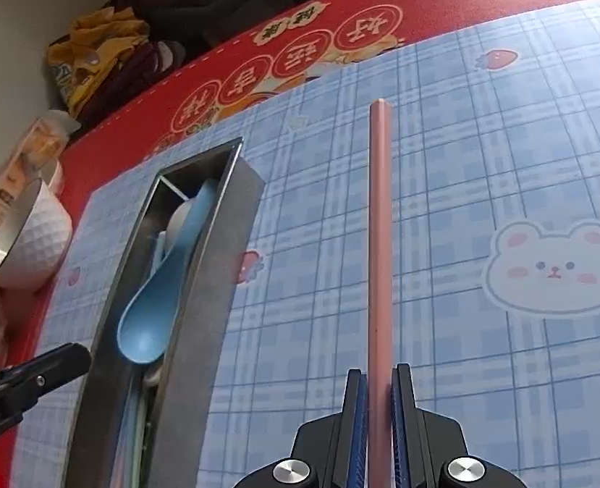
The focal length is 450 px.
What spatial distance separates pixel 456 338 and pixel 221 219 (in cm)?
16.0

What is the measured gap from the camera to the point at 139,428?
26.0 cm

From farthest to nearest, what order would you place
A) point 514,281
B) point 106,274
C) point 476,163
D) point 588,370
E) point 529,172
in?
point 106,274 > point 476,163 > point 529,172 > point 514,281 > point 588,370

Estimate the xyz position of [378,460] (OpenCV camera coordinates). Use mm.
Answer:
(19, 55, 103)

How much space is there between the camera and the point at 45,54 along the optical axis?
0.924 m

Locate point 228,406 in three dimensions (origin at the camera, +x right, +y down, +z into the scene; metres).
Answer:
(-0.042, 0.089, 0.237)

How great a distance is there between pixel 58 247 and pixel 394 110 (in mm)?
417

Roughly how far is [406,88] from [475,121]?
71 mm

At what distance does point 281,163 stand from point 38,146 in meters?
0.661

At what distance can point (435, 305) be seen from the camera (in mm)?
200

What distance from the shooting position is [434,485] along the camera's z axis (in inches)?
2.79

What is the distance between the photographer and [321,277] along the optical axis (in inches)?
9.79

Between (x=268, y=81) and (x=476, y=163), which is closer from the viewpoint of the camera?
(x=476, y=163)

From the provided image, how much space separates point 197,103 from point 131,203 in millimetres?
140

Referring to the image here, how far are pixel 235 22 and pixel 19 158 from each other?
719 millimetres

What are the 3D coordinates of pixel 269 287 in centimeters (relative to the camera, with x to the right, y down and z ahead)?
(-1.8, 2.6, 26.8)

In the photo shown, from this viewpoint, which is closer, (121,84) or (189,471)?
(189,471)

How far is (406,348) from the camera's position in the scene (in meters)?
0.197

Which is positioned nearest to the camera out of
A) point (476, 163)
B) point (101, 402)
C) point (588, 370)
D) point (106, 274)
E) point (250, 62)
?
point (588, 370)

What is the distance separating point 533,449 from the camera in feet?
0.464

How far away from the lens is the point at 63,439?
320mm

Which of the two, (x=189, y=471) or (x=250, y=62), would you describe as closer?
(x=189, y=471)

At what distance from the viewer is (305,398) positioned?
21.3 centimetres
